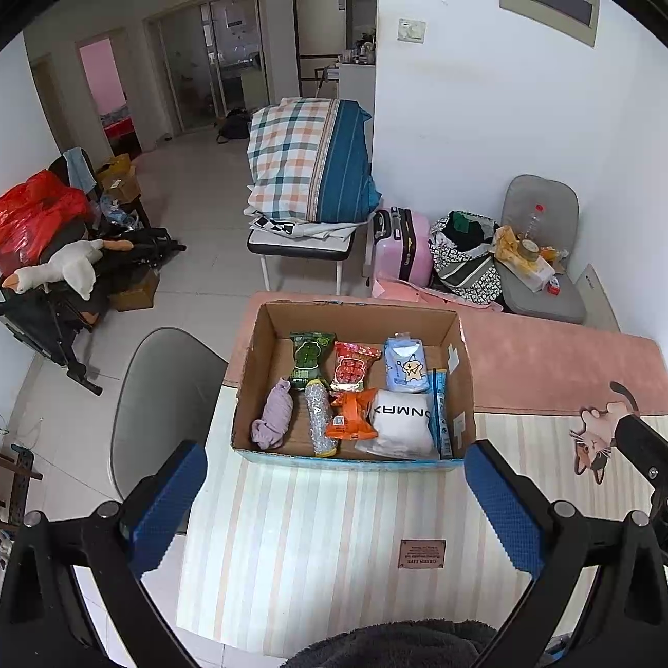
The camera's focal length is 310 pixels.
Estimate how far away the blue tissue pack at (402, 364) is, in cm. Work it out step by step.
Real size ≈ 7.2 cm
Edges: (385, 366), (425, 363)
Size in the image = √((425 - 385)² + (366 - 363)²) = 40 px
Distance from the camera = focal length · real size / size in the image = 310 · 7.2 / 40 = 55.8 cm
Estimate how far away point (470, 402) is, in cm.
43.1
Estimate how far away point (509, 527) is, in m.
0.074
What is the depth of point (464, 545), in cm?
40.6
